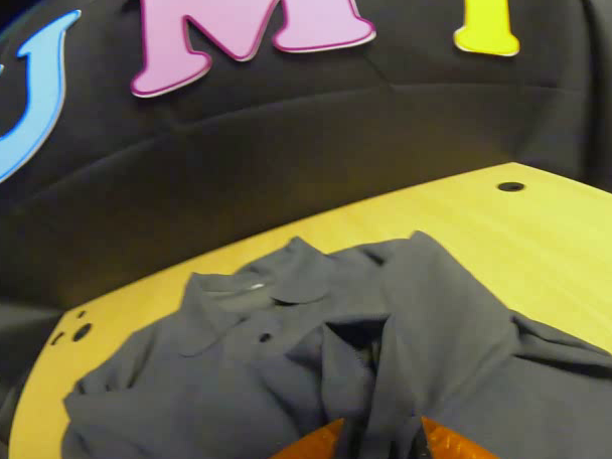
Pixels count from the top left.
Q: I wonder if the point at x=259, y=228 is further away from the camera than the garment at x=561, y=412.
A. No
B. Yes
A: B. Yes
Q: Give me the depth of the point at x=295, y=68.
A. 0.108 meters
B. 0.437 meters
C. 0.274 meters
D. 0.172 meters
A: B. 0.437 meters
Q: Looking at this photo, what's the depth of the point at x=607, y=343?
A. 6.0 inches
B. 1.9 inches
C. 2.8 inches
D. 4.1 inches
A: A. 6.0 inches
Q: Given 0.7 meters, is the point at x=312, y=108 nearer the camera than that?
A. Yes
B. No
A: A. Yes
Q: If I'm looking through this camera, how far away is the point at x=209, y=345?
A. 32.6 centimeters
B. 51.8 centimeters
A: A. 32.6 centimeters
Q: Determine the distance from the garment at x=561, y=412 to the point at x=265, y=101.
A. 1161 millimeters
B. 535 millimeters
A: B. 535 millimeters
